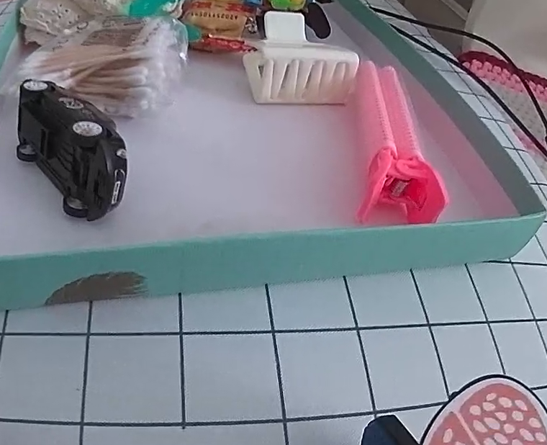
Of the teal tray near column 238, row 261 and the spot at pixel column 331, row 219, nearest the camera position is the teal tray near column 238, row 261.
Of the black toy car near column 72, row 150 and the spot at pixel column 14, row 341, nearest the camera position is the spot at pixel column 14, row 341.
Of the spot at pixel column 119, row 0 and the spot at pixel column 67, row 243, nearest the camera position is the spot at pixel column 67, row 243.
